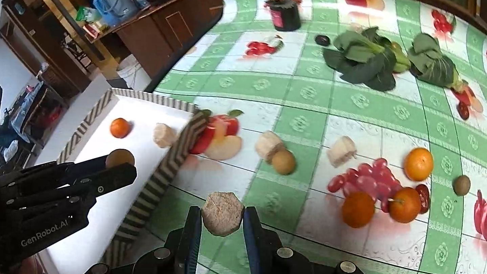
After applying np.flipud to the image, which would appear higher, the tan round fruit at <283, 162> or the tan cut chunk at <223, 209>?
Options: the tan round fruit | the tan cut chunk
the tan cut chunk

Suppose scene points in front of the lens get negative z values. Which object's z is the maximum of the two, the tan round fruit at <283, 162> or the tan cut chunk at <223, 209>?
Options: the tan round fruit | the tan cut chunk
the tan cut chunk

A robot must reject the incorrect claim about distance to the camera. Which does it reject: the tan round fruit at <283, 162> is nearer or the tan cut chunk at <223, 209> is nearer?
Options: the tan cut chunk is nearer | the tan round fruit is nearer
the tan round fruit is nearer

With pixel rows counted downward from the top edge, which has the smaller row number, the tan cut chunk at <223, 209> or the tan round fruit at <283, 162>?
Options: the tan round fruit | the tan cut chunk
the tan round fruit

